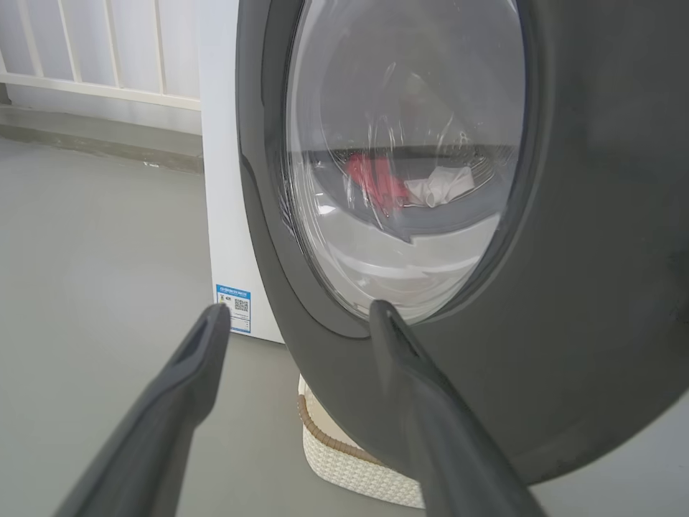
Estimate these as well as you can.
**Tell me the distance between the camera and the white railing @ (115, 50). Answer in a sentence.**
By my estimate, the white railing @ (115, 50) is 99.3 cm from the camera.

**I need to know if pixel (49, 433) is closer than 92 cm to the camera. Answer yes or no.**
yes

**What is the distance between the white railing @ (115, 50) and pixel (107, 233), measured point to point? Answer in a sentence.**
A string stretched from the white railing @ (115, 50) to pixel (107, 233) would measure 59.1 cm.

**distance camera pixel (107, 233)
Answer in a sentence.**
The estimated depth of pixel (107, 233) from the camera is 90.1 cm.

**Need depth of pixel (36, 462) from the camera. Answer in a sentence.**
The range from the camera to pixel (36, 462) is 46.2 cm.

